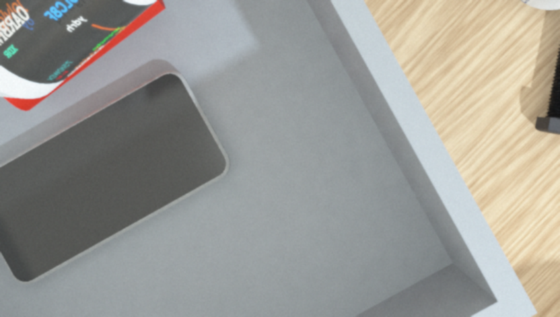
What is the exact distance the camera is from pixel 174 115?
1.608ft

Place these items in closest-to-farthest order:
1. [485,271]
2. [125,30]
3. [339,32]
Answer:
[485,271] < [339,32] < [125,30]

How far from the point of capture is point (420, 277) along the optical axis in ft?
1.63

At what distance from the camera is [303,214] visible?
0.50m

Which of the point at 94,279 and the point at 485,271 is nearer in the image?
the point at 485,271

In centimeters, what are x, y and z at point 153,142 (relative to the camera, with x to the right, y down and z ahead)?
(-7.8, -1.0, 49.1)

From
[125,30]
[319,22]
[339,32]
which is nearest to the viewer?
[339,32]

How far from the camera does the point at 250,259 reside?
1.638 feet

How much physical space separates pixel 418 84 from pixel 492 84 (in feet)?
0.15

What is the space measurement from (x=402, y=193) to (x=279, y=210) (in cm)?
7.7

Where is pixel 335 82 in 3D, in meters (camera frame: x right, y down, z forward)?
(0.035, -0.047, 0.495)

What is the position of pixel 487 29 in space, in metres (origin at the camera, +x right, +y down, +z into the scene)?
(0.128, -0.080, 0.494)

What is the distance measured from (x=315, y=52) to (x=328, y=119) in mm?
42

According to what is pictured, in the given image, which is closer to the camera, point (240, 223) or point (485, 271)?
point (485, 271)

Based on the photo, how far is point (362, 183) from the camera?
19.52 inches

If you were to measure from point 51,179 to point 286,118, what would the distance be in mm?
150

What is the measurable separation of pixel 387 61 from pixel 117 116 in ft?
0.62

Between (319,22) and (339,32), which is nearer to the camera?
(339,32)

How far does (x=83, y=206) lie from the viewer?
49.4 cm

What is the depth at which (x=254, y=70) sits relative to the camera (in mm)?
496

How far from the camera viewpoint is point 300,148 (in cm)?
49.7

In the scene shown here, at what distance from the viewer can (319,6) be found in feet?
1.44

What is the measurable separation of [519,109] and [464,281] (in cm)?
12.1
